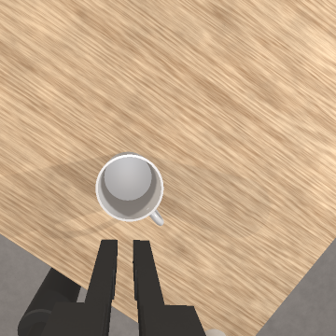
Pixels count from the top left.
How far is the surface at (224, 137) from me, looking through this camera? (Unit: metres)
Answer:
0.43 metres
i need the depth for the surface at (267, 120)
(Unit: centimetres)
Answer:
44 centimetres
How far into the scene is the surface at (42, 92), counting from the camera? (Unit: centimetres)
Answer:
36 centimetres
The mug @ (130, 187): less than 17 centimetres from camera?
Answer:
no
